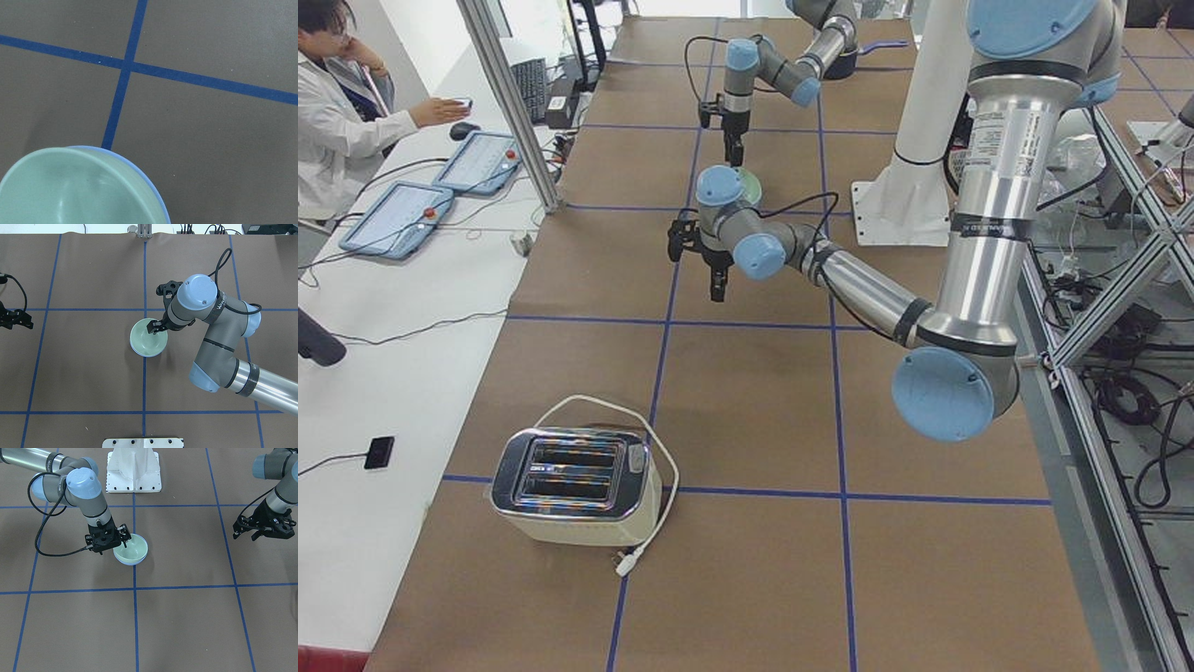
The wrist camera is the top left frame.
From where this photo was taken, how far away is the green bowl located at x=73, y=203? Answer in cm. 22.7 centimeters
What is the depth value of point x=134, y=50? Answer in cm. 25.1 centimeters
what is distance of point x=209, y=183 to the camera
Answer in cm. 23.0 centimeters
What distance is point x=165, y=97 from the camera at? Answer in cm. 24.3 centimeters
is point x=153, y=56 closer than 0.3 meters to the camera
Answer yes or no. yes
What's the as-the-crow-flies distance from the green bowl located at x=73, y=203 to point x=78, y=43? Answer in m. 0.156 meters
